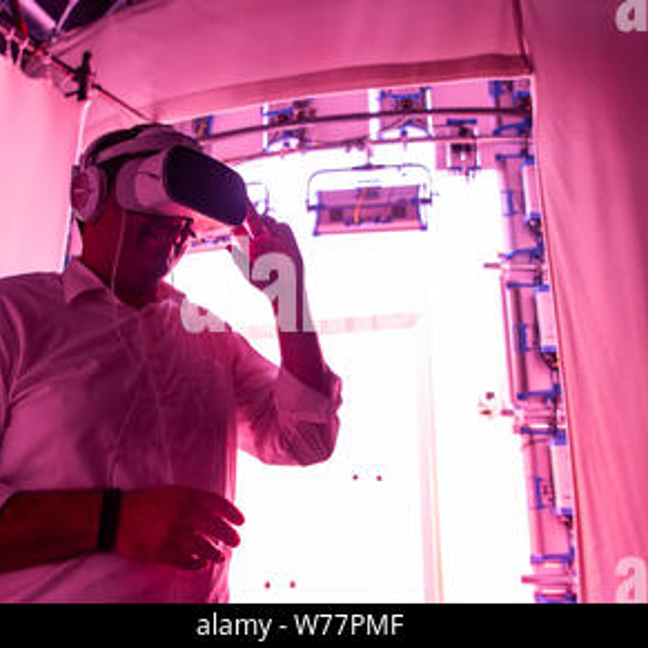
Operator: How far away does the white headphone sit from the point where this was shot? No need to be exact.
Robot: Maybe 106 cm.
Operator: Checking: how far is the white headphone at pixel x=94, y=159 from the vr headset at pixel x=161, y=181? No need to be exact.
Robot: ~21 cm
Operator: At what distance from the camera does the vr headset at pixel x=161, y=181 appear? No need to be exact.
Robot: The depth is 92 cm.
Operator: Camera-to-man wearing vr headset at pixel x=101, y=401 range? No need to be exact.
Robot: 88 cm or so.
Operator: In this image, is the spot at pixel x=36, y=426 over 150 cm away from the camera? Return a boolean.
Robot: False
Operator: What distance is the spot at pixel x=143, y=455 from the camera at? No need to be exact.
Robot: It's roughly 89 cm from the lens.
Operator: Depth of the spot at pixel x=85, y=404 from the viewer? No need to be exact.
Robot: 87 cm.
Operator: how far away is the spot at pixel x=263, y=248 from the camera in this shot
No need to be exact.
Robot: Somewhere near 100 cm.
